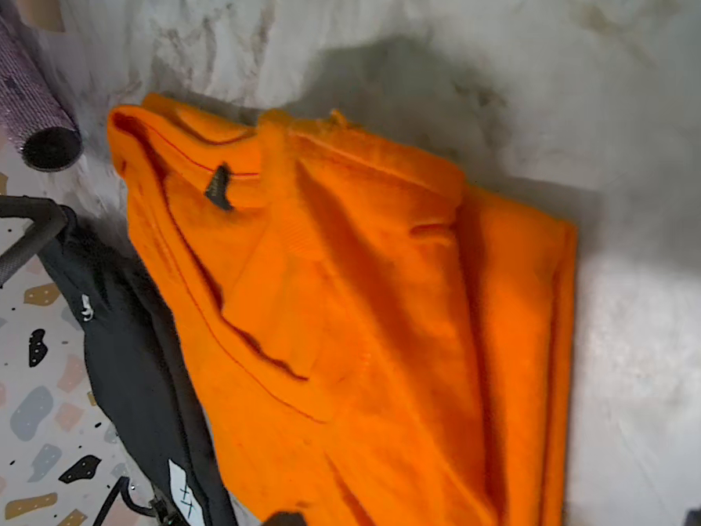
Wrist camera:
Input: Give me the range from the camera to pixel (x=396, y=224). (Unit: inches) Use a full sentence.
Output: Pixel (x=396, y=224) appears at a camera distance of 4.5 in.
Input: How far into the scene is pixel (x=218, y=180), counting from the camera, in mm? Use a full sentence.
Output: The camera sees pixel (x=218, y=180) at a depth of 213 mm.
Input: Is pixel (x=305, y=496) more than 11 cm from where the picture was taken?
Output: yes
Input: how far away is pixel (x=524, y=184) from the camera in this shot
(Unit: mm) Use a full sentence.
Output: The estimated depth of pixel (x=524, y=184) from the camera is 112 mm.
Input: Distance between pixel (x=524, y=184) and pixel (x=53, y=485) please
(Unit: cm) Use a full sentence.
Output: Between pixel (x=524, y=184) and pixel (x=53, y=485), the distance is 86.5 cm.
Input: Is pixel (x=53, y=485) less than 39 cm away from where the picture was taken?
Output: no
